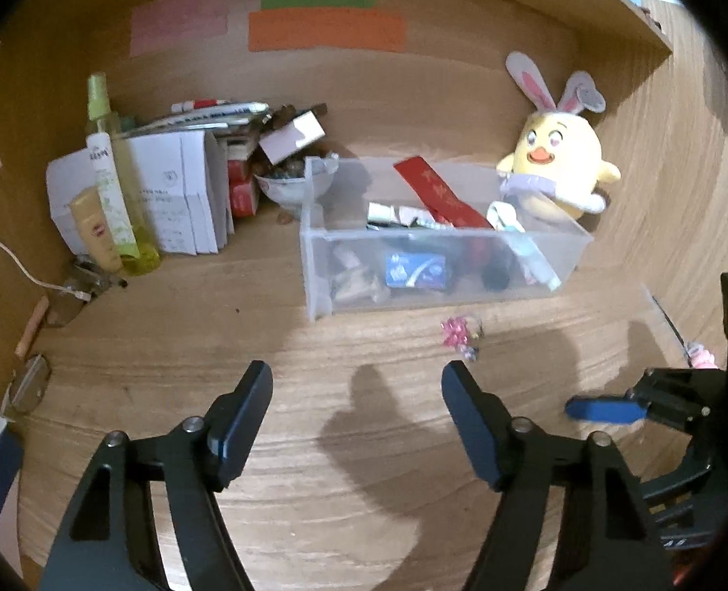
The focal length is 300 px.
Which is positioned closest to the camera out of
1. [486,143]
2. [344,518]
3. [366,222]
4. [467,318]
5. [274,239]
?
[344,518]

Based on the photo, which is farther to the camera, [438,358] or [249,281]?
[249,281]

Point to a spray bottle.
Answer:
[110,180]

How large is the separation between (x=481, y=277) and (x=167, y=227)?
1.017ft

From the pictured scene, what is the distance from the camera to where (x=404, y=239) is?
0.189 metres

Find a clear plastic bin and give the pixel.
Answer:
[318, 261]

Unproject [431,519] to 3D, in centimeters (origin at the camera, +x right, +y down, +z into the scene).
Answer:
(3.6, 12.0, 12.2)

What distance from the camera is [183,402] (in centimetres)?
16.3

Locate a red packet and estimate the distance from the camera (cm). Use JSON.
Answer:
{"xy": [441, 197], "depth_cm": 29.3}

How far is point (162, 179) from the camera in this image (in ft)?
0.729

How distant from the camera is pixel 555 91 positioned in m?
0.341

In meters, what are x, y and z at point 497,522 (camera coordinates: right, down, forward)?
(0.028, 0.046, 0.043)

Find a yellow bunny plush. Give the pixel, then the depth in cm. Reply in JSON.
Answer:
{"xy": [557, 171], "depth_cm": 31.8}

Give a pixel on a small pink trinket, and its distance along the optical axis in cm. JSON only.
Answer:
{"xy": [456, 332], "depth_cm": 22.3}

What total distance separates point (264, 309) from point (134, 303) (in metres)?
0.141

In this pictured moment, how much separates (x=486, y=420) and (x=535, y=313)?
0.210 m

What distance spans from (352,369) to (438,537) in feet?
0.402

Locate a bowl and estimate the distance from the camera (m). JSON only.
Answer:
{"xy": [289, 187], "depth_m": 0.314}

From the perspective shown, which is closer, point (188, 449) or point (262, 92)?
point (188, 449)

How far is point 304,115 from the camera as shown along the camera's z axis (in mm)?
294

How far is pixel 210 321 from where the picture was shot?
219mm

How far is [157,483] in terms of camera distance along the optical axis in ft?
0.390

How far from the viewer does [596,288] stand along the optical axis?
28.2 centimetres
